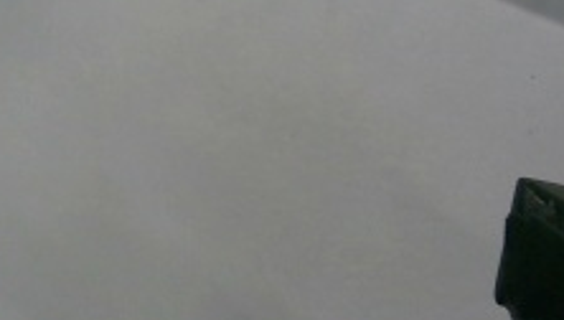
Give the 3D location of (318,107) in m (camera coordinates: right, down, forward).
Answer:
(0.012, -0.019, 0.204)

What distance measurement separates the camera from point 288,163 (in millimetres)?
189

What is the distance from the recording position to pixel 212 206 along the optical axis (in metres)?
0.18

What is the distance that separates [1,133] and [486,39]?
0.19 m

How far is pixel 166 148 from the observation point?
0.19 m

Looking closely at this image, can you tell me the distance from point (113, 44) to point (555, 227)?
0.571ft

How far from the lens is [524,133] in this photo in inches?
8.14

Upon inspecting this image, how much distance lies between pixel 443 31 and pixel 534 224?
159 millimetres

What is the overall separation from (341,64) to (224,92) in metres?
0.05

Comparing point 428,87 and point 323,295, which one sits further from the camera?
point 428,87

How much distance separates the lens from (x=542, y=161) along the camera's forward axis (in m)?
0.20

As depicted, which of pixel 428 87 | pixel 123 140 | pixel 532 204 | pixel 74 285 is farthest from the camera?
pixel 428 87

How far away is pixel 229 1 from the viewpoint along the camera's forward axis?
0.759ft

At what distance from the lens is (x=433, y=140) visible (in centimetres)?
20.1

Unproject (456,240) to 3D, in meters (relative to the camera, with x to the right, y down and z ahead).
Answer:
(0.052, 0.025, 0.180)

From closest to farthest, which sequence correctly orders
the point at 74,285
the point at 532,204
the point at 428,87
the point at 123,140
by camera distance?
the point at 532,204 → the point at 74,285 → the point at 123,140 → the point at 428,87

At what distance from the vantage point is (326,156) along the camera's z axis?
19.3 cm

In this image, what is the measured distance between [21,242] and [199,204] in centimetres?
5.7

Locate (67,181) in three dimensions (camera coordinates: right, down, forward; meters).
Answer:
(-0.072, 0.007, 0.176)

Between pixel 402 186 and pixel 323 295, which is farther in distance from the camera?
pixel 402 186

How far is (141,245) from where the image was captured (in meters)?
0.17

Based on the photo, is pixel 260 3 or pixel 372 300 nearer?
pixel 372 300

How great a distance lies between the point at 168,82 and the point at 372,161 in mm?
78
